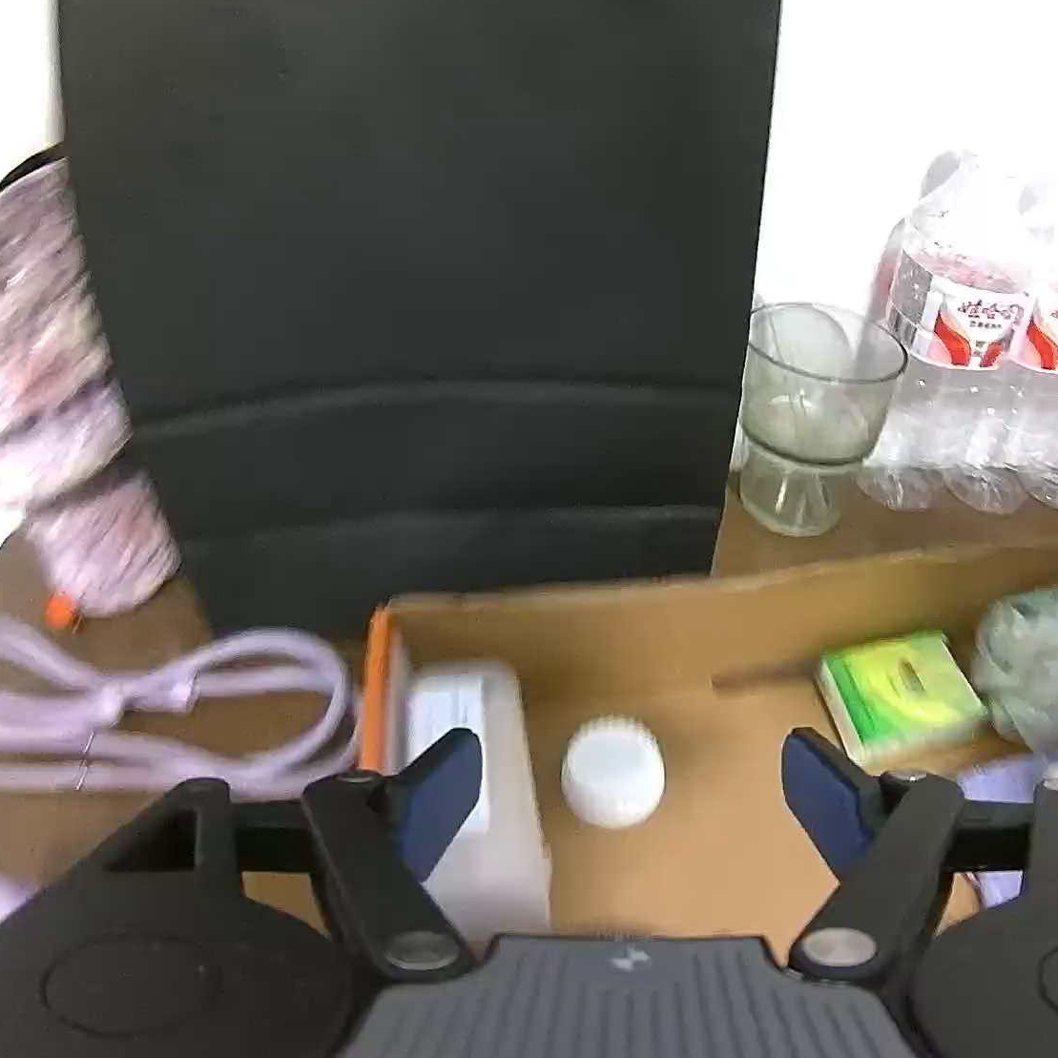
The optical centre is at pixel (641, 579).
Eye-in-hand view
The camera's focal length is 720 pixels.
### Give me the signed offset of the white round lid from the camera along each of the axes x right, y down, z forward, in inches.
-0.3, 3.0, 10.6

